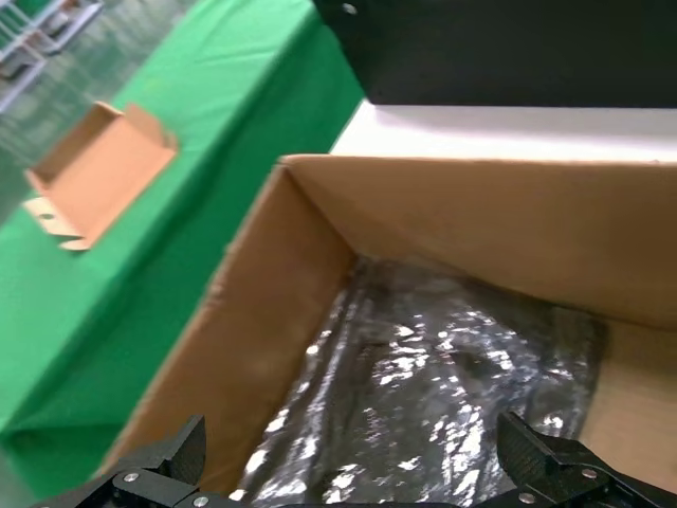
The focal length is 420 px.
I'd like the distance from the camera to the packaging at <423, 393>.
287 mm
Say which is more distant from the camera: pixel <222, 70> or pixel <195, 146>.
pixel <222, 70>
depth from camera for pixel <315, 188>
315 mm
what depth is pixel <645, 144> at
351 mm
What depth does the camera see pixel <25, 221> at?
954 mm
